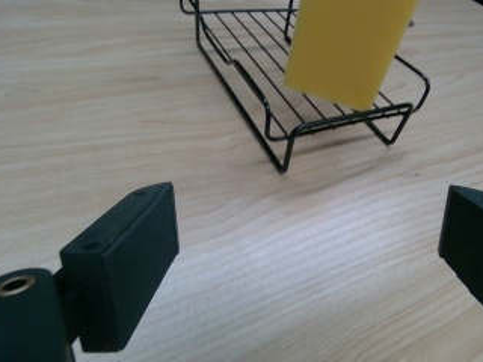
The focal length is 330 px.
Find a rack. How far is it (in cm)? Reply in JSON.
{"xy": [246, 33], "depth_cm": 37.9}
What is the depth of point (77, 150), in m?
0.222
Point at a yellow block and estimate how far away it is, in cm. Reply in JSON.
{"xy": [347, 32], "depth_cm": 21.1}
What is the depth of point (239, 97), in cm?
29.4
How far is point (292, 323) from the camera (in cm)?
17.2
